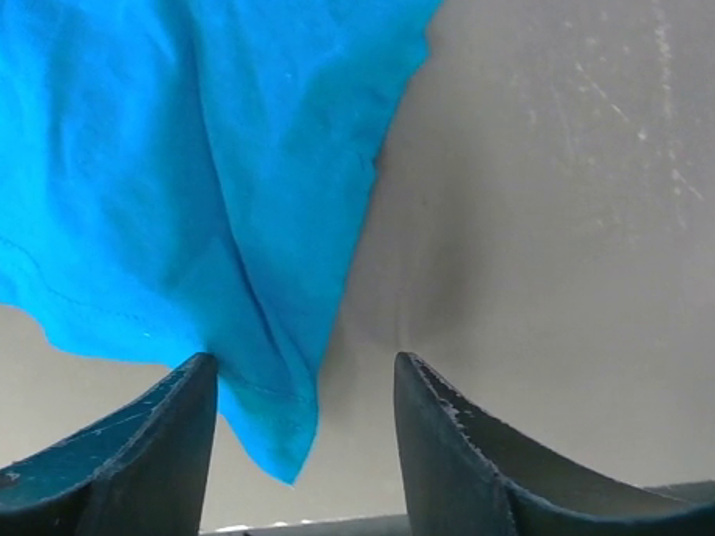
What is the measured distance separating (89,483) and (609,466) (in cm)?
13.7

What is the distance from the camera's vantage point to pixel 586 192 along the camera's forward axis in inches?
5.31

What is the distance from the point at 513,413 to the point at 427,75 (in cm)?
8.7

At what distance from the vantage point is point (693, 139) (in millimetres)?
128

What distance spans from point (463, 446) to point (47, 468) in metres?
0.057

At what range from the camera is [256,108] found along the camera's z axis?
0.430 ft

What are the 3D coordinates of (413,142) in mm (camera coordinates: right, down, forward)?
(12, -27, 135)

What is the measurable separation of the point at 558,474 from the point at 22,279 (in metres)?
0.137

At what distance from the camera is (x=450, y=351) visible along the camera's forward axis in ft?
0.505

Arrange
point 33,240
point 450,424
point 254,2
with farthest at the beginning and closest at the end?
point 33,240
point 254,2
point 450,424

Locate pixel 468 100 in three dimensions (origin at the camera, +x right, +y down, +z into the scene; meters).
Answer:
(0.023, -0.035, 0.130)

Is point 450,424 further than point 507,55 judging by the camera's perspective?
No

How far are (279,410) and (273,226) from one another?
0.154ft

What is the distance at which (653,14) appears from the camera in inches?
4.74

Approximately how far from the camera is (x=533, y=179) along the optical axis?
135mm

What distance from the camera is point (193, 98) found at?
13.1 cm

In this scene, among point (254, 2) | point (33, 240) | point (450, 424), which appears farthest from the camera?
point (33, 240)

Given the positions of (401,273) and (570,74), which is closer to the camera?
(570,74)

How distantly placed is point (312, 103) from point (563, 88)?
5.1 centimetres

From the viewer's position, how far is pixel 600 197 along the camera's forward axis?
0.135 metres

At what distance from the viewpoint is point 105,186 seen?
13.6 centimetres

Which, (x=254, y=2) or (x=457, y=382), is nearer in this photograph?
(x=254, y=2)

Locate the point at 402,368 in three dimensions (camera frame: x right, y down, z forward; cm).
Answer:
(1.0, 2.2, 13.6)
